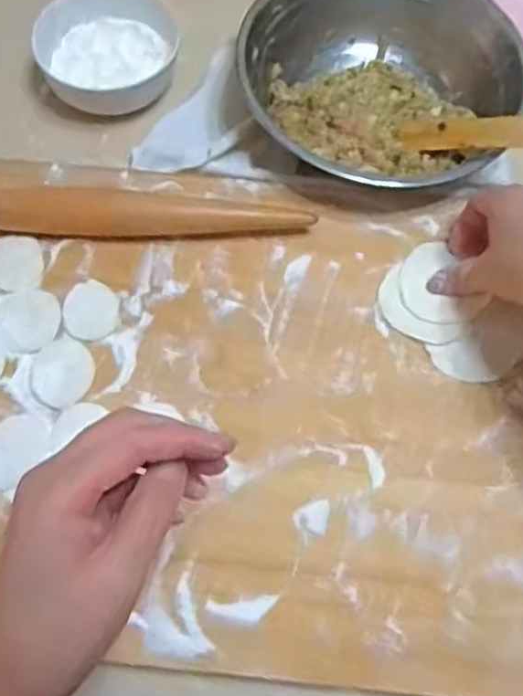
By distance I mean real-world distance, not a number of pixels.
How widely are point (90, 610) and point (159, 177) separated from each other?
1.021 feet

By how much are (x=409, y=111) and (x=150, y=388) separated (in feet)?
0.886

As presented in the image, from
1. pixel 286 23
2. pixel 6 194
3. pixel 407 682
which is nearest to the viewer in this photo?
pixel 407 682

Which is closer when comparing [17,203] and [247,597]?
[247,597]

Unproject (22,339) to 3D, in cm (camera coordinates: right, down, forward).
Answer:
(-15.4, -0.6, 46.2)

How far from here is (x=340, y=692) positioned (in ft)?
1.347

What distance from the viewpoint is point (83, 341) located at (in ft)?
1.527

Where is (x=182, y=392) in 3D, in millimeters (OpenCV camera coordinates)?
(-50, 26, 456)

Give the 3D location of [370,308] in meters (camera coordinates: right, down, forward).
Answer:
(0.072, -0.028, 0.483)

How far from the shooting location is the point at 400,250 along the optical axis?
498mm

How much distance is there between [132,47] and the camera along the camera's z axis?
56.7cm

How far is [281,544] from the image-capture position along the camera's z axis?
430 millimetres

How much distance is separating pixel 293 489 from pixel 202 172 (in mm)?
229

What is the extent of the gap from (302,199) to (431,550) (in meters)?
0.241

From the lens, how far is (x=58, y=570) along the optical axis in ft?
0.943

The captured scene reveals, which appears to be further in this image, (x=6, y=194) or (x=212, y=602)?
(x=6, y=194)

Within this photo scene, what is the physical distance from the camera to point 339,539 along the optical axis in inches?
17.07

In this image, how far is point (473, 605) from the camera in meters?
0.422

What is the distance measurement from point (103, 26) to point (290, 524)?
1.326 feet

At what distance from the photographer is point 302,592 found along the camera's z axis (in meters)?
0.423

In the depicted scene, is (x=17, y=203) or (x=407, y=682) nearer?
(x=407, y=682)

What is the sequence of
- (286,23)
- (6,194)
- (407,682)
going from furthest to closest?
1. (286,23)
2. (6,194)
3. (407,682)

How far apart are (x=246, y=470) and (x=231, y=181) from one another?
203 mm
